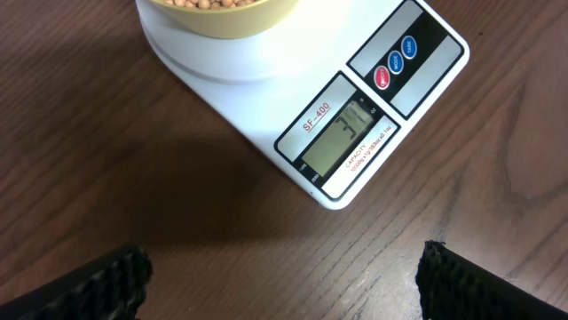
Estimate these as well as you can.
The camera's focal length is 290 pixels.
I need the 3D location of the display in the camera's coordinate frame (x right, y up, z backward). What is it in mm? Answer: (43, 23, -188)
